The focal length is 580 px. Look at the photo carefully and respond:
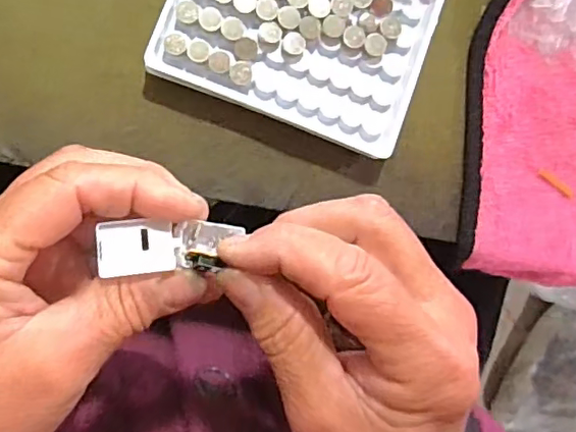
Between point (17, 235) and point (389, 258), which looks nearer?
point (17, 235)

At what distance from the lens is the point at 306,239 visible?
0.202 meters

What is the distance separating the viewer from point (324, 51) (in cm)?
28.5

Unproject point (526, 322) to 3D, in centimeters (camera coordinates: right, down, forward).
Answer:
(43.0, 18.5, 113.4)

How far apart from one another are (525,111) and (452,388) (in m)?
0.181

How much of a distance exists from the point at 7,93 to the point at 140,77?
64 mm

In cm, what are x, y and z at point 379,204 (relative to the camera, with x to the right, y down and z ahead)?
(3.3, -0.6, 22.0)

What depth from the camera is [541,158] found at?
1.066 ft

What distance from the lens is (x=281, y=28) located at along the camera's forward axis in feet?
0.892

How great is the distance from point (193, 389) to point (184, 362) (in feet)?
0.070

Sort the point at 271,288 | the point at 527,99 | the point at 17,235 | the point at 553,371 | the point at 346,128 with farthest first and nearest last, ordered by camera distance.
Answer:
the point at 553,371 → the point at 527,99 → the point at 346,128 → the point at 271,288 → the point at 17,235

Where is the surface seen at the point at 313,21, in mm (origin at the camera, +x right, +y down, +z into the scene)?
(12, -96, 275)

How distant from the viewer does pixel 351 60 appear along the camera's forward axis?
288 mm

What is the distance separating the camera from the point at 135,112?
27.9 centimetres

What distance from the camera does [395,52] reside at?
0.955ft

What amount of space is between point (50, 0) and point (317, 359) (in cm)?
20.6

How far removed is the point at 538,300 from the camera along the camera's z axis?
1.136 meters

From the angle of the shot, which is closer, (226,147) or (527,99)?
(226,147)

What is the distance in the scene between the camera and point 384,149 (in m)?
0.293

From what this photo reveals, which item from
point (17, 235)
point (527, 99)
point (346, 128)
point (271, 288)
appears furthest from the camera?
point (527, 99)

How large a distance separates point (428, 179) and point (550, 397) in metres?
0.904

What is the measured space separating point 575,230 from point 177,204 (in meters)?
0.232
